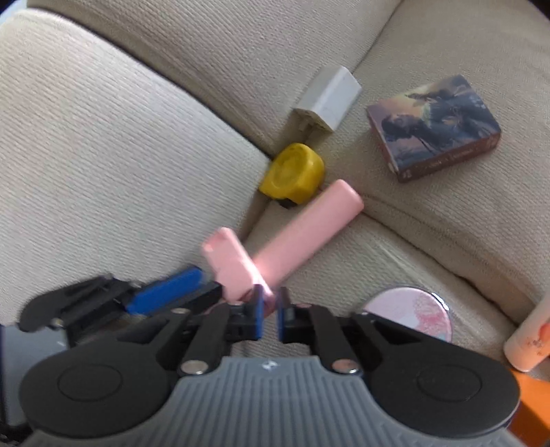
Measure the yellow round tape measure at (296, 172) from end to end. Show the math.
True size: about 4.9 cm
Edges: (280, 201), (310, 148)
Size in pixels = sqrt((310 - 280)^2 + (201 - 148)^2) = 61 px
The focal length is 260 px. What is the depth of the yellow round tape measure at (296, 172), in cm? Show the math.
Depth = focal length * true size / size in pixels = 260 * 4.9 / 61 = 20.9 cm
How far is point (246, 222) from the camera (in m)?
0.23
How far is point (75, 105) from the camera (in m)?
0.11
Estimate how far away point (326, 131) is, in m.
0.21
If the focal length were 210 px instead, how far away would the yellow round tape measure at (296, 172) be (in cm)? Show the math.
Depth = focal length * true size / size in pixels = 210 * 4.9 / 61 = 16.9 cm
